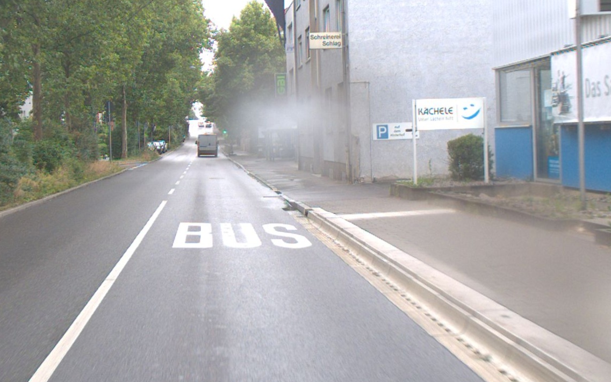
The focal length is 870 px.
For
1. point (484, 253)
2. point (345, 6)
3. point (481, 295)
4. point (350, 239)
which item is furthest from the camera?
point (345, 6)

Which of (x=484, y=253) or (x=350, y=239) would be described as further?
(x=350, y=239)

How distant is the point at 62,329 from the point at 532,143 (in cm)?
1585

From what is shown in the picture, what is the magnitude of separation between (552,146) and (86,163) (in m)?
19.8

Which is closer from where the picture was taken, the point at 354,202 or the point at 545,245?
the point at 545,245

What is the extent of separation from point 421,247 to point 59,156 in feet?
69.2

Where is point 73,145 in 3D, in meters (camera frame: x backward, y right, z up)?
(-36.16, -9.83, 1.81)

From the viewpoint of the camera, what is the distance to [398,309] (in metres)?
8.25

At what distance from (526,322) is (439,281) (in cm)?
194

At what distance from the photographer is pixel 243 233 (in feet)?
47.5

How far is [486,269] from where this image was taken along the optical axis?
9222 millimetres

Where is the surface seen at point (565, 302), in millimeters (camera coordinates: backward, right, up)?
(-7376, 2114, -861)

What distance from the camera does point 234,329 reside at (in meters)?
7.28

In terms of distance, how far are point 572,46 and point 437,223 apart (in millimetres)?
6303

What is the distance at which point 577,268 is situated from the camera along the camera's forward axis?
8851mm

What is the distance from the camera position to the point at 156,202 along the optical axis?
71.4 feet

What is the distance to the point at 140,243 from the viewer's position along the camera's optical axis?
13176 mm

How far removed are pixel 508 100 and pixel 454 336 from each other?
2221 centimetres

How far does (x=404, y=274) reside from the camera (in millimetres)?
9836

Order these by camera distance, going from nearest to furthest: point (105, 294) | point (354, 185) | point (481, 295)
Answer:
point (481, 295) → point (105, 294) → point (354, 185)

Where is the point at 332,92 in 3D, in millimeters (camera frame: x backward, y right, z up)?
(-32784, 1008, 3534)

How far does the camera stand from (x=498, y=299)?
7664 mm

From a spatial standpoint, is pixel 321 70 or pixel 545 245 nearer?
pixel 545 245
